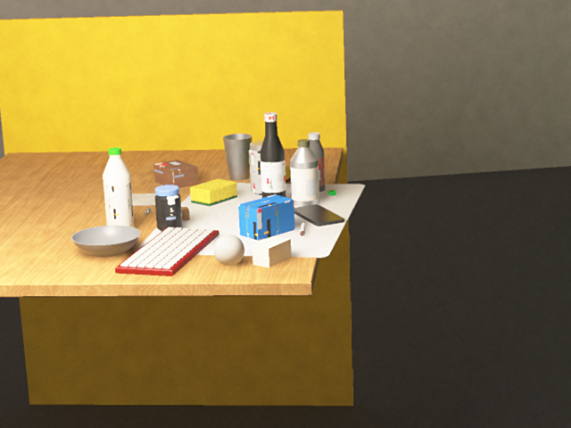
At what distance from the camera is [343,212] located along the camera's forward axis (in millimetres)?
3129

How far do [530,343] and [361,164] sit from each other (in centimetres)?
239.6

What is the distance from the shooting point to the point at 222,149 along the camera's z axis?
3.849 m

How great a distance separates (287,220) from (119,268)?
0.443m

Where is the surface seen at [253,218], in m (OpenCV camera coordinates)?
(-0.071, 0.011, 2.926)

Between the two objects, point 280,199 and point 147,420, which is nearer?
point 280,199

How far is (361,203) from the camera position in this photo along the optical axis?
20.686 ft

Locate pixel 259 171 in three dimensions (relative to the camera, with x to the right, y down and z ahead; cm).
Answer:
(-6.7, -10.8, 329.4)

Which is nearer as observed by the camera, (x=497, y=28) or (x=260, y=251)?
(x=260, y=251)

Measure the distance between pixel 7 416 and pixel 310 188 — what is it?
1.455m

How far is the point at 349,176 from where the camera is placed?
672.7 cm

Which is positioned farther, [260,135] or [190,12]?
[190,12]

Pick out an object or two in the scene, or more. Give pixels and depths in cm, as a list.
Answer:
- ball (228, 250): 272.9 cm
- keyboard (168, 251): 281.9 cm

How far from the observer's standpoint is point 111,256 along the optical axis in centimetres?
285.6

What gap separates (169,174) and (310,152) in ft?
1.471

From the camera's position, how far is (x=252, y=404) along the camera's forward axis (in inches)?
160.12

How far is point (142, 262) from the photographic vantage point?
9.030 feet

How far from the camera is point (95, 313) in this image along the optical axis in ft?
13.232
